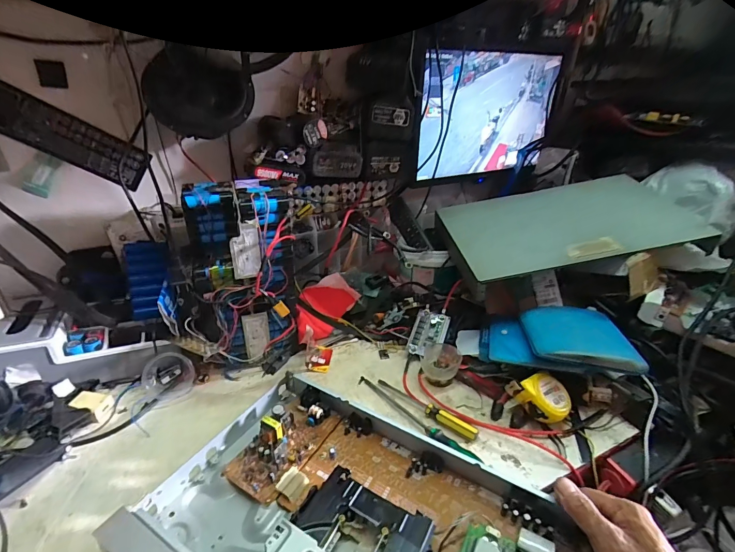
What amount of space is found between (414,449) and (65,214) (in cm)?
64.9

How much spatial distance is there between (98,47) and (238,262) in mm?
388

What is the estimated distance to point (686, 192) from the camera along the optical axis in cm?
74.1

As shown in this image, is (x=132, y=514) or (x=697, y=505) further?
(x=697, y=505)

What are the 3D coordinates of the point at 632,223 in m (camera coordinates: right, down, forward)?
(0.479, -0.095, 0.676)

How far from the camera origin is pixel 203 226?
0.542 meters

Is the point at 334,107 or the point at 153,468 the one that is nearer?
the point at 153,468

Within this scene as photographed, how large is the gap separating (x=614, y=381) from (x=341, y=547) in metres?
0.448

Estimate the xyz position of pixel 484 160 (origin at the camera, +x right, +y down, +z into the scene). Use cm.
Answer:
(28.7, -28.2, 91.4)

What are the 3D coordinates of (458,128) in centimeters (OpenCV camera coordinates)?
(20.4, -33.2, 83.9)

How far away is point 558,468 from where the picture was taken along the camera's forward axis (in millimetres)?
469

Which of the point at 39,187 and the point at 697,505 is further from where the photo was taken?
the point at 39,187

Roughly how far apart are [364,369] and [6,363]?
1.682 feet

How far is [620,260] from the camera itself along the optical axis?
2.014 feet

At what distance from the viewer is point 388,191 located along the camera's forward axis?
0.795 meters

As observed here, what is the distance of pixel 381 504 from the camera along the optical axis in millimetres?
393

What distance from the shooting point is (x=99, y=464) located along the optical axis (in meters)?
0.466

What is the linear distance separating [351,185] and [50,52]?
0.503 m

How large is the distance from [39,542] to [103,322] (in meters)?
0.283

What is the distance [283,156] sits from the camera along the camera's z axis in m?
0.665

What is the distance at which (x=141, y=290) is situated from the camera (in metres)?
0.605

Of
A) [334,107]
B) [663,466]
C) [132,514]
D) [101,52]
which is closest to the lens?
[132,514]

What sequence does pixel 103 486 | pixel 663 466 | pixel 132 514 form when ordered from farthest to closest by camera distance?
1. pixel 663 466
2. pixel 103 486
3. pixel 132 514
